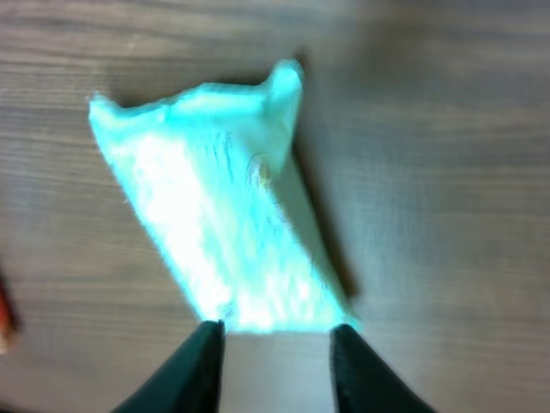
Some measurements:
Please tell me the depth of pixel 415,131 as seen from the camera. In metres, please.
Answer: 0.130 m
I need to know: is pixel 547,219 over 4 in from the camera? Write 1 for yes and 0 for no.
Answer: 1
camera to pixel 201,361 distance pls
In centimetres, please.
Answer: 7.2 cm
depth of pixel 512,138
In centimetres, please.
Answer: 12.4 cm
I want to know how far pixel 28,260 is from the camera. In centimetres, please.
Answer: 21.7 cm
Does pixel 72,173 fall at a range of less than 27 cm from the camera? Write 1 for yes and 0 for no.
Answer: 1
